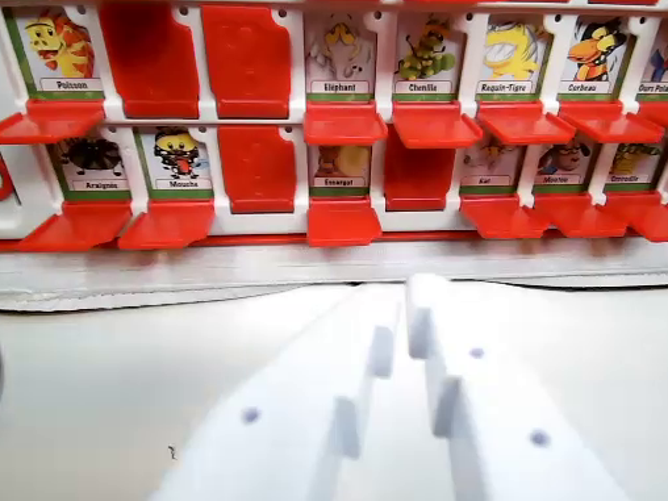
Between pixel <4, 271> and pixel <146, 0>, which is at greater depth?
pixel <4, 271>
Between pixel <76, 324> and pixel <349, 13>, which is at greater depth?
pixel <76, 324>
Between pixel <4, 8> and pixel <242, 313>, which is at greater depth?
pixel <242, 313>
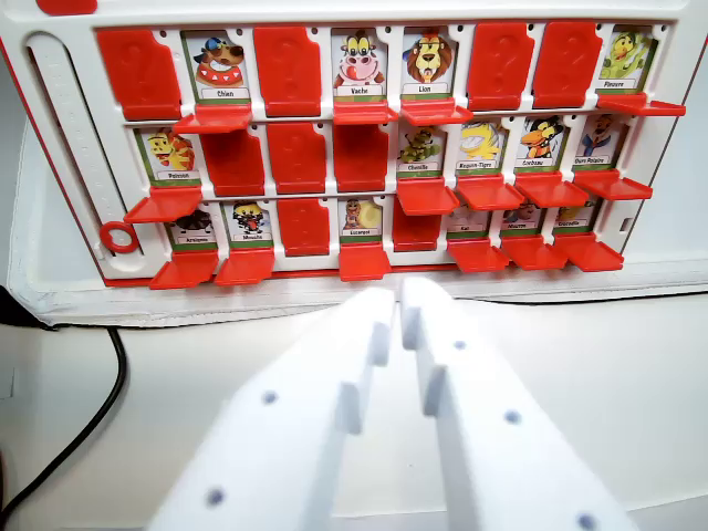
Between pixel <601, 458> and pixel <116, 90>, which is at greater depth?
pixel <601, 458>
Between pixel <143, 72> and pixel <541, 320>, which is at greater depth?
pixel <541, 320>
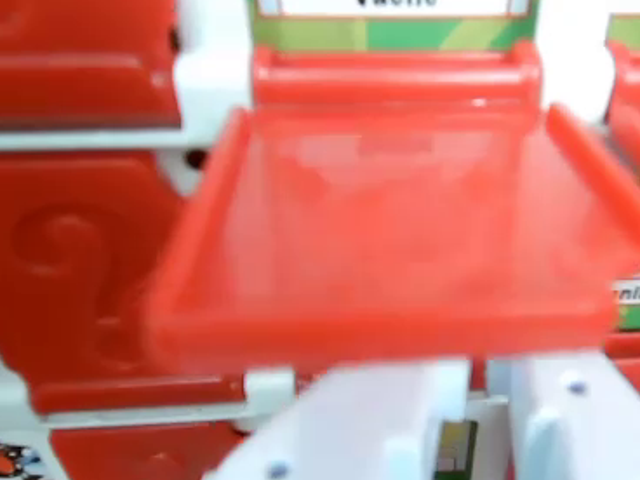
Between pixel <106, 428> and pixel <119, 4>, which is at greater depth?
pixel <106, 428>
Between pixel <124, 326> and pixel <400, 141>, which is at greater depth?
pixel <124, 326>
